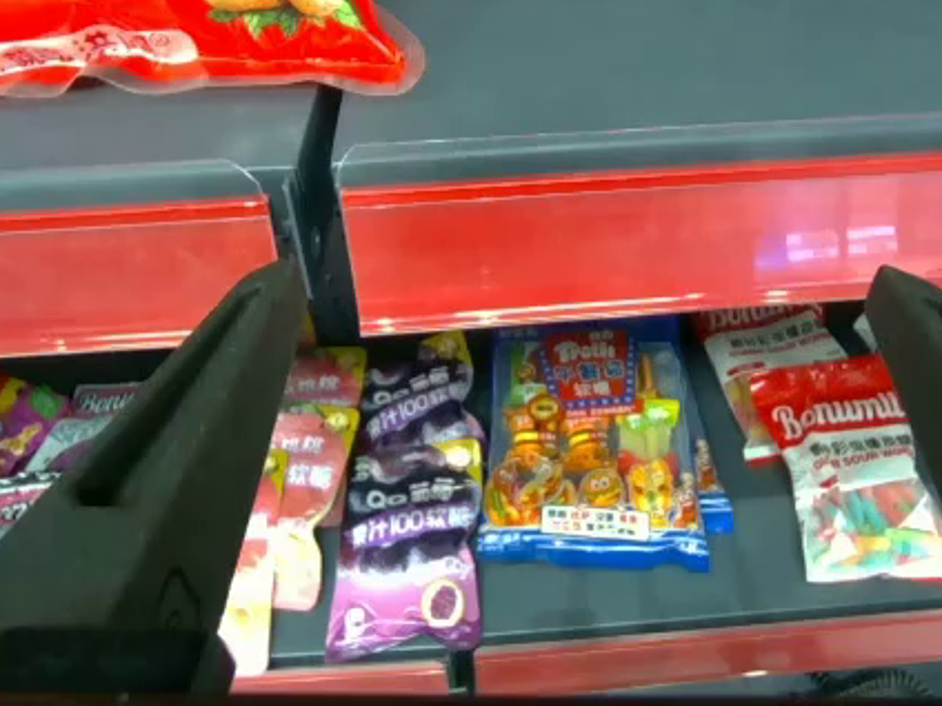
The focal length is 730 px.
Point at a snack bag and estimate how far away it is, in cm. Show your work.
Position in the image: (589, 496)
Endpoints: (494, 444), (692, 444)
Apparent size = 692 - 494 = 198 px
Physical size ≈ 14.3 cm
Depth = focal length × physical size / apparent size = 730 × 14.3 / 198 = 52.7 cm
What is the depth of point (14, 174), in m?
0.19
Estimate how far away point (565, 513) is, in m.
0.50
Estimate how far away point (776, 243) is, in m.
0.20
